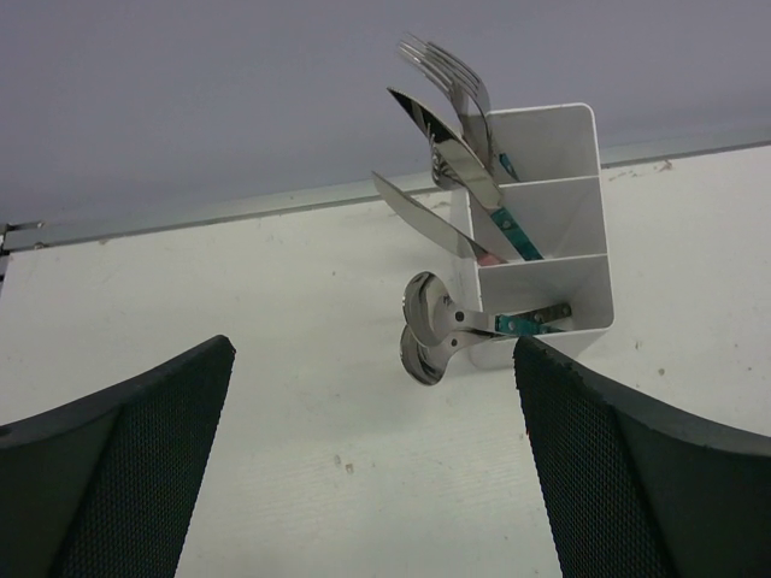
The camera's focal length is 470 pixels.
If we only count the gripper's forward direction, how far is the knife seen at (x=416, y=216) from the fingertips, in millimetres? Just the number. 131
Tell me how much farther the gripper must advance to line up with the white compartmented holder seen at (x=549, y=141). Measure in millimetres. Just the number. 234
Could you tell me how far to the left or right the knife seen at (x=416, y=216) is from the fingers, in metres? right 0.022
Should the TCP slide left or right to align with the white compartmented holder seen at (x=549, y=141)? right
